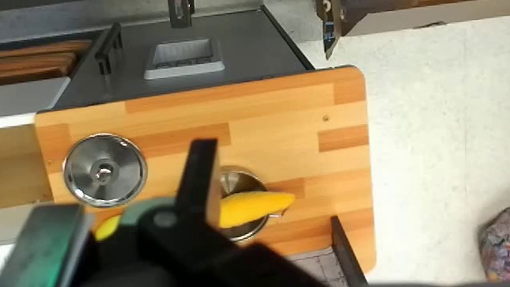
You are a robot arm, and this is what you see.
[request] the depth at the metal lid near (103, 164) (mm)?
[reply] 695 mm.
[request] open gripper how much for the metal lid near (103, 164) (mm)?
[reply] 97 mm.
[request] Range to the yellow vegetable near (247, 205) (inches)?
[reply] 27.2 in.
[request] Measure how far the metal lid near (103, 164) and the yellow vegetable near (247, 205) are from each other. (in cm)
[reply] 17.9 cm.
